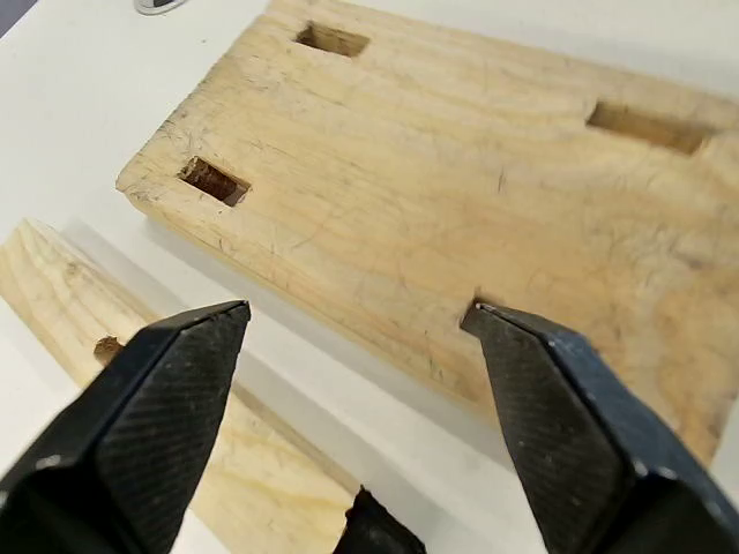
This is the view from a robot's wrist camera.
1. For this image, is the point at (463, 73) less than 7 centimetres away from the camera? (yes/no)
No.
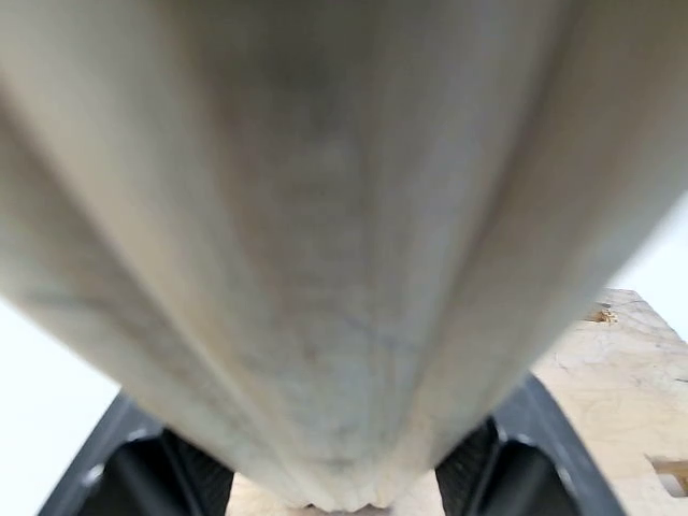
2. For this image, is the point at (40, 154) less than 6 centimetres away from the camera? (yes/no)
Yes.
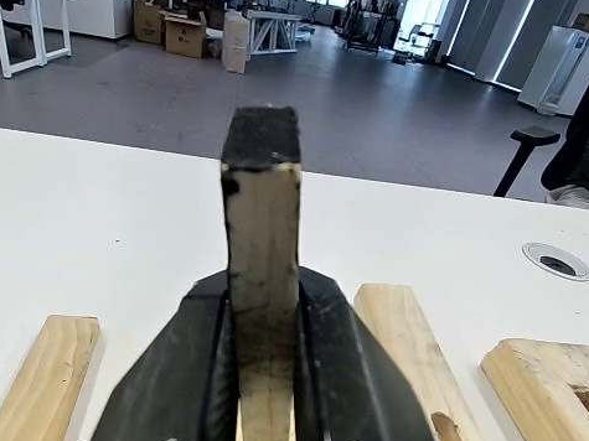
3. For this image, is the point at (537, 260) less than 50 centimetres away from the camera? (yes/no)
Yes.
